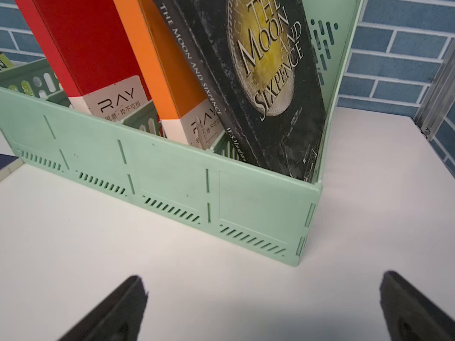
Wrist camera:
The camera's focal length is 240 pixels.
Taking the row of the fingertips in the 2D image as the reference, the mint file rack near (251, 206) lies above it.
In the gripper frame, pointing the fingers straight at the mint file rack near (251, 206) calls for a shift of 0.005 meters left and 0.037 meters down.
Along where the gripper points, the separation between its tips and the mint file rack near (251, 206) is 0.087 meters.
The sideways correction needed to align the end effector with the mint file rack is 0.005 meters left.
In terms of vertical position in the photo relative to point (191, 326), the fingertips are further up.
